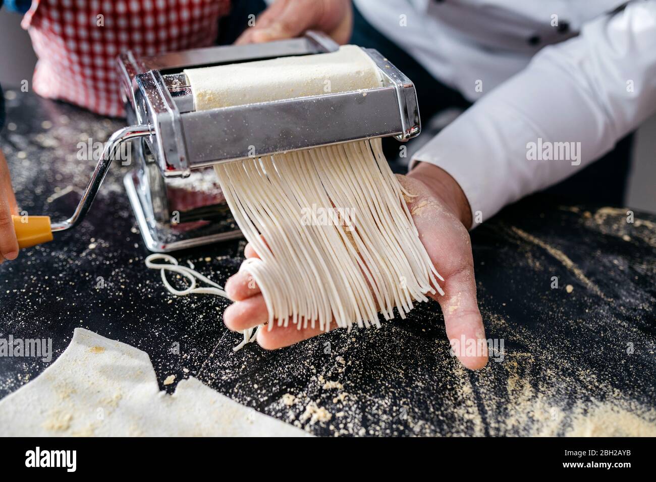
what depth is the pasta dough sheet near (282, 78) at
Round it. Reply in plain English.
Seen from the camera, the pasta dough sheet near (282, 78) lies at a depth of 23 inches.
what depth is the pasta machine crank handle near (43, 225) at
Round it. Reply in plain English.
Seen from the camera, the pasta machine crank handle near (43, 225) lies at a depth of 25 inches.
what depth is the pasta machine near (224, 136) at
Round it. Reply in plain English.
Seen from the camera, the pasta machine near (224, 136) lies at a depth of 22 inches.
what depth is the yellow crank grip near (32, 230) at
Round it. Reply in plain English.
Seen from the camera, the yellow crank grip near (32, 230) lies at a depth of 24 inches.
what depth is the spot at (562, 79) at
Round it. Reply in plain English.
Seen from the camera, the spot at (562, 79) lies at a depth of 30 inches.
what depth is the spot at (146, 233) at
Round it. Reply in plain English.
Seen from the camera, the spot at (146, 233) lies at a depth of 28 inches.
